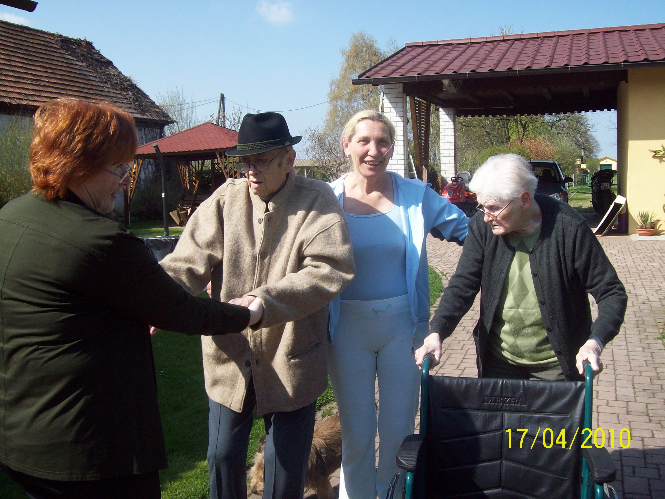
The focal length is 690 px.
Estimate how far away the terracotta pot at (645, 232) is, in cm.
1268.5
